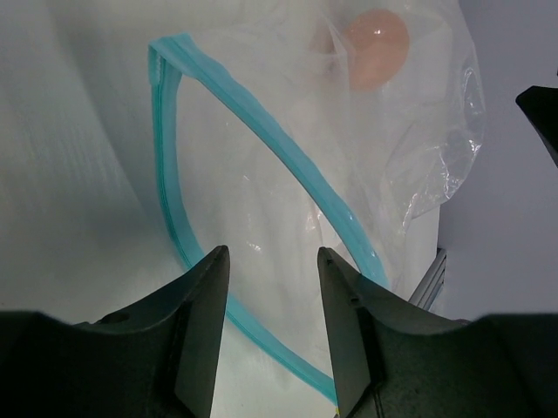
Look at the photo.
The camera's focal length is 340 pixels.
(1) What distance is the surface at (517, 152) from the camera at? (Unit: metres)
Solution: 0.556
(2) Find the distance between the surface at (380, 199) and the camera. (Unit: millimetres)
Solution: 330
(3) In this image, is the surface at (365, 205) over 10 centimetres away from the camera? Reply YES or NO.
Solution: YES
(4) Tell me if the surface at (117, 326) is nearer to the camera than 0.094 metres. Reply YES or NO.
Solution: YES
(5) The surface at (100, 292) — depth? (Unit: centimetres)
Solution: 12.9
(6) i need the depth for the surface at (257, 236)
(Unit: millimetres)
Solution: 199
